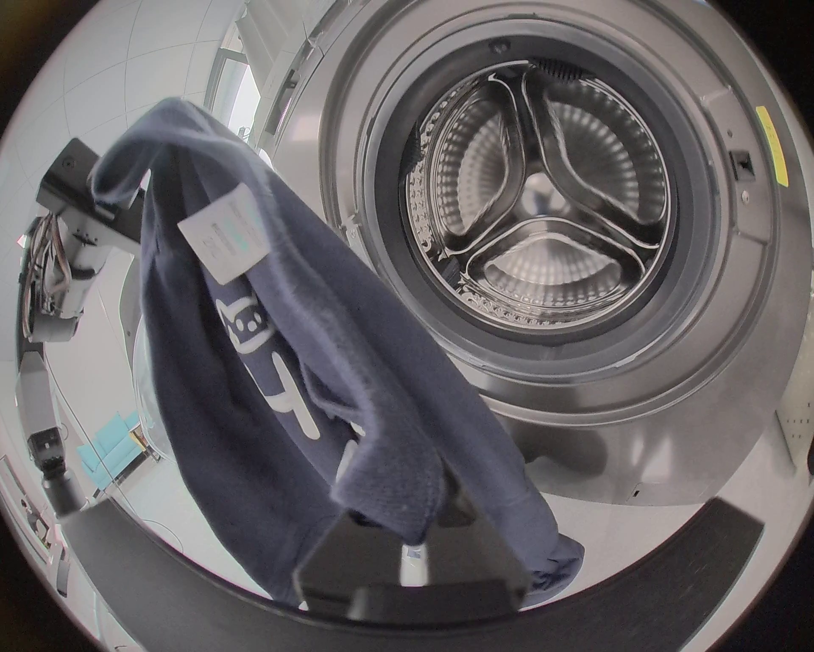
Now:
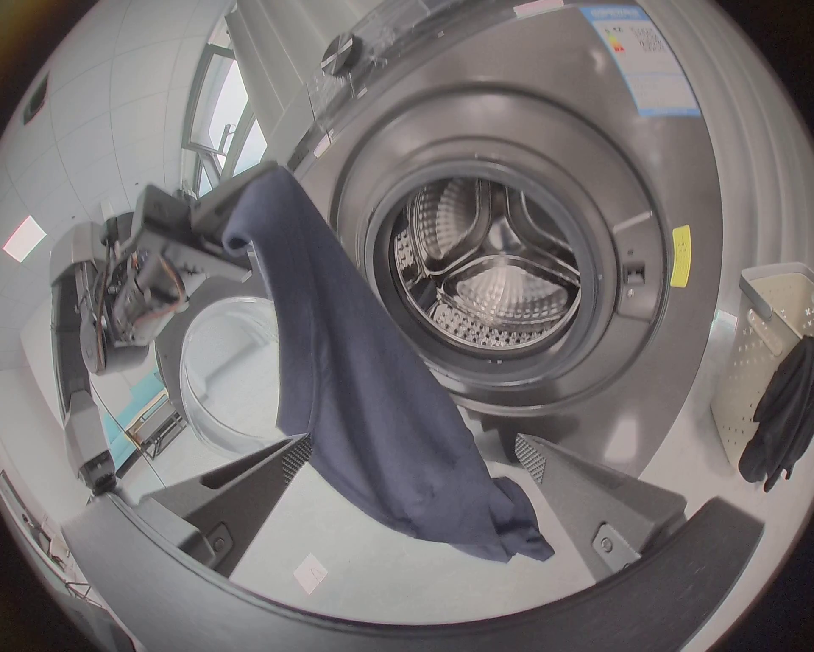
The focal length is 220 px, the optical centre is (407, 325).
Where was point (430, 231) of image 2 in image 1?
[450, 200]
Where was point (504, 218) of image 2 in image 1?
[540, 172]
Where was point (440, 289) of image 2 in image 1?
[464, 273]
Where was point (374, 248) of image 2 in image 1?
[375, 172]
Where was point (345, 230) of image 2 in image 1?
[339, 162]
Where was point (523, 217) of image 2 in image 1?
[563, 169]
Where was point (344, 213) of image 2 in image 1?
[338, 139]
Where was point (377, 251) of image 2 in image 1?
[380, 180]
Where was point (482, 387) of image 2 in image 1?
[536, 382]
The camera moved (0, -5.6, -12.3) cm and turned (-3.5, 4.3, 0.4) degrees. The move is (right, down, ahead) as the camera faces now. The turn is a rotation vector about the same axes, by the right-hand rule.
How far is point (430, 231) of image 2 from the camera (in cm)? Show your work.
Same point in image 1: (450, 200)
Lens distortion: too large to triangulate
Depth by eye ≈ 56.6 cm
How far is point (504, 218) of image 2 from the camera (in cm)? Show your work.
Same point in image 1: (540, 172)
Lens distortion: too large to triangulate
Depth by eye ≈ 42.3 cm
